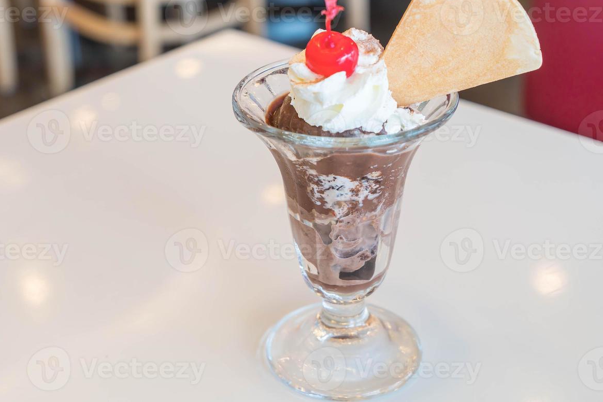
Q1. Is the whipped cream swirl out past 1 m from the camera? (yes/no)
A1. no

Q2. which is deeper the point at (2, 245) or the red maraschino cherry
A2. the point at (2, 245)

Q3. Let me know the depth of the crepe wafer garnish. In m, please.
A3. approximately 0.537 m

Q4. So how far away from us is the point at (15, 291) in this picture? In m, please.
A4. approximately 0.646 m

Q5. Quick one: depth of the point at (510, 147)? In m, please.
A5. approximately 0.751 m

Q6. what's the real distance the whipped cream swirl @ (349, 94) to the red maraschino cherry @ (332, 45)
In m, please.
A6. approximately 0.023 m

Q7. Estimate the distance from the camera to the point at (180, 309). In m, please.
A7. approximately 0.628 m

